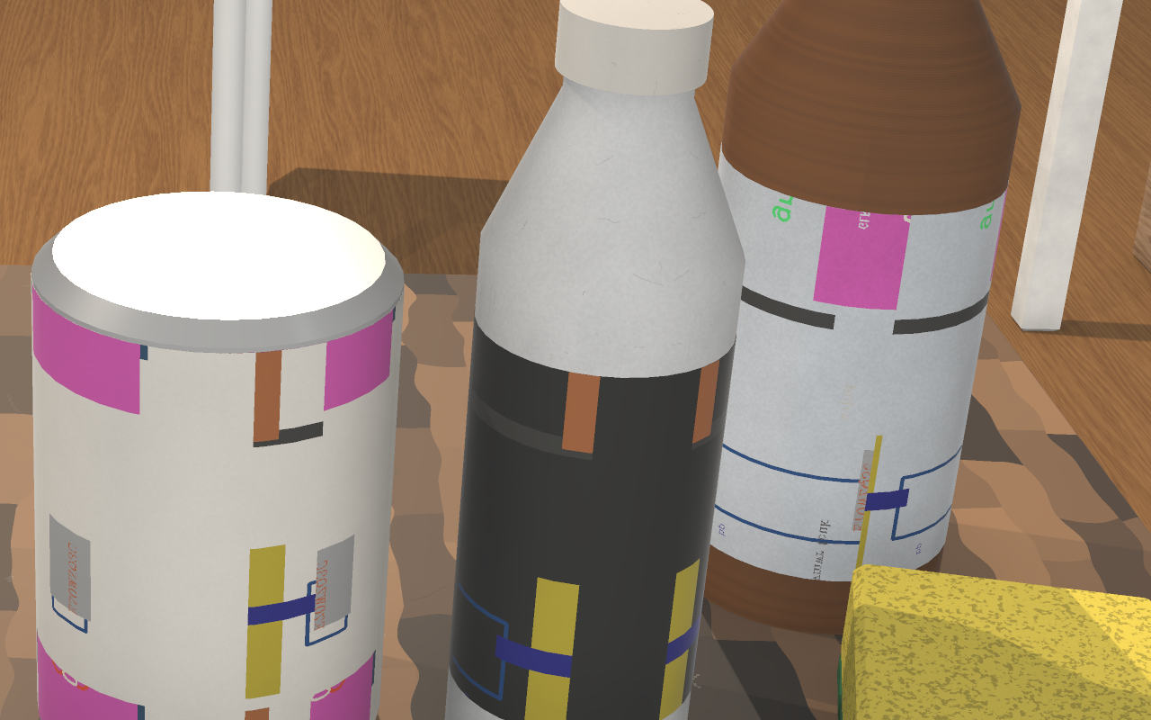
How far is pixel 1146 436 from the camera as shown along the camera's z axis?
7.140ft

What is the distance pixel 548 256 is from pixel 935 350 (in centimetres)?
12.6

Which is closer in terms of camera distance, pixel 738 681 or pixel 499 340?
pixel 499 340

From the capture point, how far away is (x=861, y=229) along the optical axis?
1.696 ft

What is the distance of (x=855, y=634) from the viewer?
509 millimetres

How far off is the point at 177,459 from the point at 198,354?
0.023 metres

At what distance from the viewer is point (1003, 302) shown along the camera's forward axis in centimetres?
244.3

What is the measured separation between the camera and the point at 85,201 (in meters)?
2.480

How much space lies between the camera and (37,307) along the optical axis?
451mm

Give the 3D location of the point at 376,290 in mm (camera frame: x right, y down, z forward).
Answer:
(-39, -14, 455)

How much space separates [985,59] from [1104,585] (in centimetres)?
15.3

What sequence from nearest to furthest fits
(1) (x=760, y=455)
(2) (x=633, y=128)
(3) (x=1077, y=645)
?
(2) (x=633, y=128) < (3) (x=1077, y=645) < (1) (x=760, y=455)

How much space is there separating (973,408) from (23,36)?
2.464m

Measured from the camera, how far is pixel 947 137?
0.510 metres

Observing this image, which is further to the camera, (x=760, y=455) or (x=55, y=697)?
(x=760, y=455)

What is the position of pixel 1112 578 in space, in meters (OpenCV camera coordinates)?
(0.139, 0.057, 0.599)

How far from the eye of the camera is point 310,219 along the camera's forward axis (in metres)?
0.483
